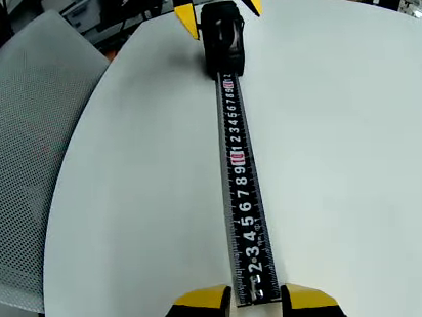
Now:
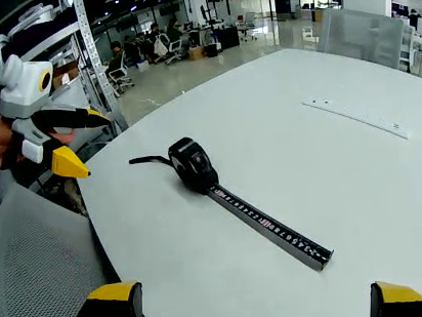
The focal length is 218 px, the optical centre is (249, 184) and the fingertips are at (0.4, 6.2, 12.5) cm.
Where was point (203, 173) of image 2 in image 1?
[225, 49]
